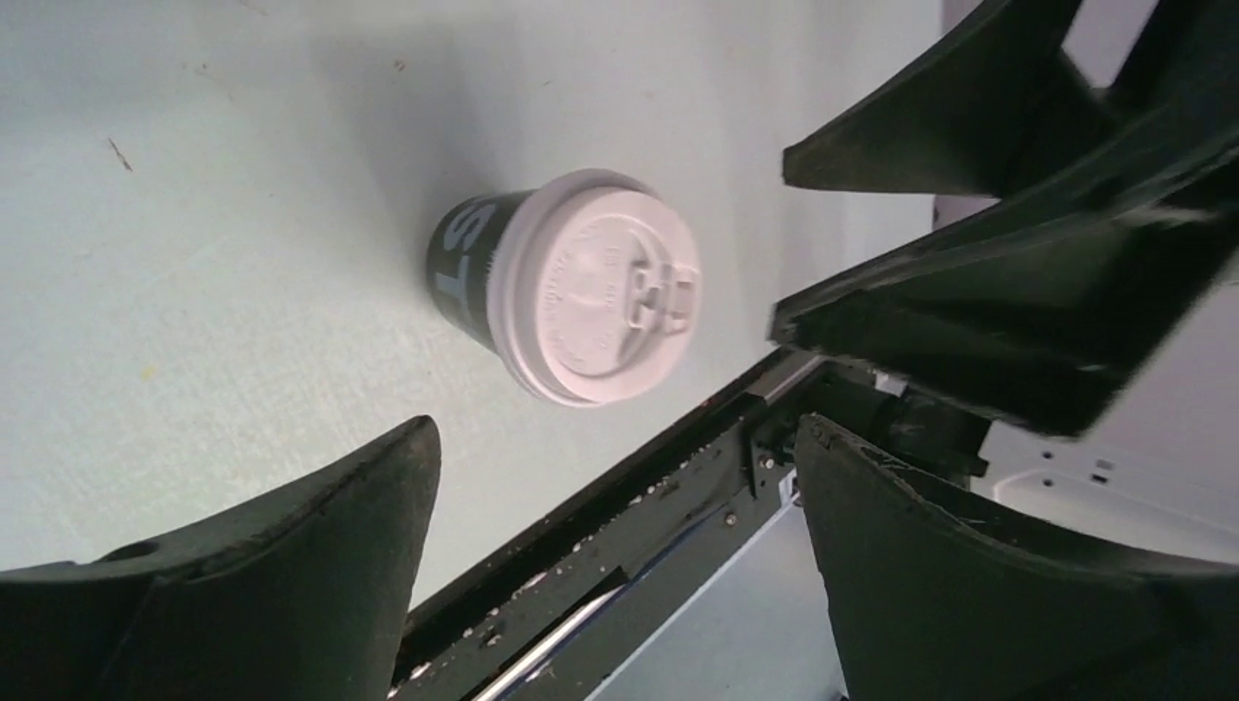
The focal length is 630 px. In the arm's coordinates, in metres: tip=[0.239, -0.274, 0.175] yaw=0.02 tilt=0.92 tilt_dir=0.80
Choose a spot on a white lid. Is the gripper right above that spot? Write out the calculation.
White lid: at (608, 273)
Where the gripper would land: (350, 314)
Gap right in the image ≈ 0.056 m
Gap up in the image ≈ 0.023 m
Image right, in the arm's axes = (cos(yaw), sin(yaw)) = (cos(0.02), sin(0.02)) = (1.000, 0.020)
Image up, in the arm's axes = (-sin(yaw), cos(yaw)) = (-0.020, 1.000)
Move = gap right × image right + gap up × image up = 0.056 × (1.000, 0.020) + 0.023 × (-0.020, 1.000) = (0.056, 0.024) m
Target = tip + move = (0.239, -0.274) + (0.056, 0.024) = (0.295, -0.250) m
Length of the move = √(0.056² + 0.024²) = 0.061 m
Lined up (within 0.02 m)? 0.061 ≥ 0.02, so no
